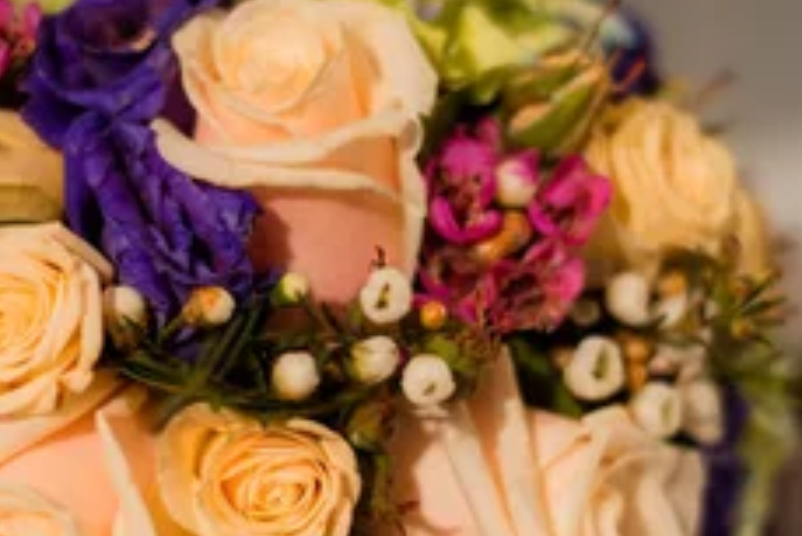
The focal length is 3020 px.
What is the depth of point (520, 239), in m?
0.629
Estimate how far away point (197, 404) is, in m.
0.610
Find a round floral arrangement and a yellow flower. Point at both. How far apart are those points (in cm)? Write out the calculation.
Round floral arrangement: pixel (218, 366), depth ≈ 60.5 cm
Yellow flower: pixel (257, 495), depth ≈ 59.4 cm
Difference across the image ≈ 2.7 cm
Depth difference = 60.5 - 59.4 = 1.1 cm
Total distance = sqrt(difference across the image^2 + depth difference^2) = sqrt(2.7^2 + 1.1^2) = 2.9 cm
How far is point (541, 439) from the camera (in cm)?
62.8
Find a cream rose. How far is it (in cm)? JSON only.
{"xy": [555, 523], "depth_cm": 61.7}
